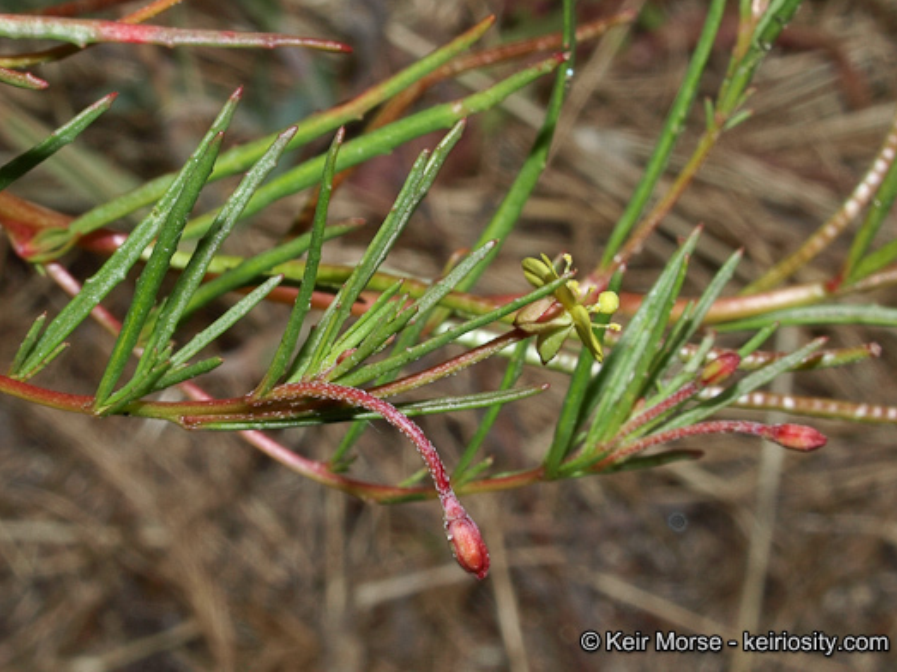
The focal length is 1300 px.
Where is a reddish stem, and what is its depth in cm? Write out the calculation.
Pixel: (726, 427)
Edges: (594, 465), (822, 434)
Span in the image = √((822 − 594)² + (465 − 434)²) = 230 px
Real span ≈ 1.5 cm
Depth = focal length × real span ÷ span in the image = 1300 × 1.5 ÷ 230 = 8.5 cm
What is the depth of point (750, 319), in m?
0.111
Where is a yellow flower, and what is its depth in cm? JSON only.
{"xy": [568, 314], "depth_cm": 7.8}
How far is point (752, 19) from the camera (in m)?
0.112
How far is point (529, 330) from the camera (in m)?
0.078
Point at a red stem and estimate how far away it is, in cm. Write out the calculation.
Pixel: (429, 455)
Edges: (318, 381), (489, 566)
Span in the image = √((489 − 318)² + (566 − 381)²) = 252 px
Real span ≈ 1.4 cm
Depth = focal length × real span ÷ span in the image = 1300 × 1.4 ÷ 252 = 7.2 cm
